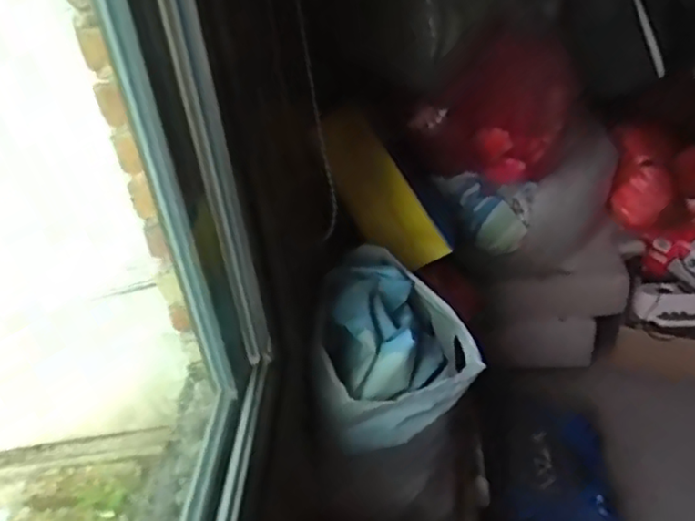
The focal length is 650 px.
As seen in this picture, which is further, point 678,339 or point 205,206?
point 678,339

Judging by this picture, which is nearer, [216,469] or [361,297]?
[216,469]

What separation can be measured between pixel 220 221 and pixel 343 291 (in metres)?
0.35

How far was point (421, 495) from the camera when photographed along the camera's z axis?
3.628 ft

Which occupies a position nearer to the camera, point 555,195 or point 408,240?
point 408,240

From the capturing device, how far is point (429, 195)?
1.42 meters

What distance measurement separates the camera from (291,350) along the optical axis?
869 millimetres

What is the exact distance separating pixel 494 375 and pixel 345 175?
72.1 cm

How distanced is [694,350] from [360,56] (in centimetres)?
110.0

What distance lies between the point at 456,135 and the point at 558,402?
824 mm

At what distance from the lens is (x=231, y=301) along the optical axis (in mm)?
704

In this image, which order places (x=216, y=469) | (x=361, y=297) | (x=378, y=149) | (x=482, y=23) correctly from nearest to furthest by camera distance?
(x=216, y=469) → (x=361, y=297) → (x=378, y=149) → (x=482, y=23)

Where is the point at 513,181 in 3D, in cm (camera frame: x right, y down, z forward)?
(36.1, -17.2, 141.2)

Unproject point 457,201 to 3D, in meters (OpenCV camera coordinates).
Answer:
(0.237, -0.126, 1.392)

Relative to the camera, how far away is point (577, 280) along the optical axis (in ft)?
5.05

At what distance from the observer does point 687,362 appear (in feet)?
5.40

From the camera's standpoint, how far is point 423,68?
1.31 metres

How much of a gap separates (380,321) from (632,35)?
124.6 cm

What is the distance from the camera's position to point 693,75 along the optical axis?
5.488 feet

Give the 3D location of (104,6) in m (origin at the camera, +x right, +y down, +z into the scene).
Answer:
(-0.182, -0.190, 0.484)

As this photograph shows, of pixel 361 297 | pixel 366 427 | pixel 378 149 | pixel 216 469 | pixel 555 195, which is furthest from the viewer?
pixel 555 195

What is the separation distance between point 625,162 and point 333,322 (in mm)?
913

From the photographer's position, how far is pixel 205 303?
2.117 feet
